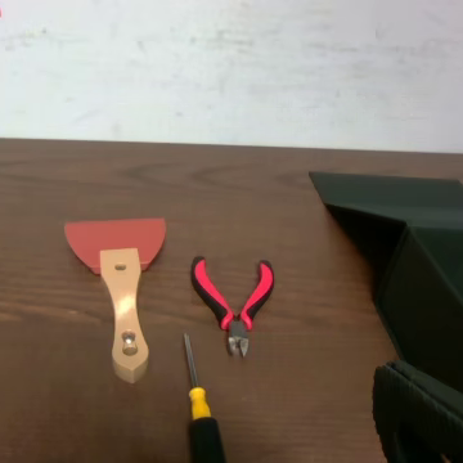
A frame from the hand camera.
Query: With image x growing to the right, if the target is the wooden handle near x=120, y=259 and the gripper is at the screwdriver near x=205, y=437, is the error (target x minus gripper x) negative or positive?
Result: negative
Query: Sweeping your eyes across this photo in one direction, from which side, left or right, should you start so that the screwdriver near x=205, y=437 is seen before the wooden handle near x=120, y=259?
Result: right
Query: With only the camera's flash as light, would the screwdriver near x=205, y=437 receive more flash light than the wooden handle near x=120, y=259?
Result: yes
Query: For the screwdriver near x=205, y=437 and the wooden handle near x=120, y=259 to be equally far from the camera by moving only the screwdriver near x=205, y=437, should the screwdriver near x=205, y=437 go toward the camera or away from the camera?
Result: away from the camera
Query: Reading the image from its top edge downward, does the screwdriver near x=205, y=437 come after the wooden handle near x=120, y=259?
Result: yes
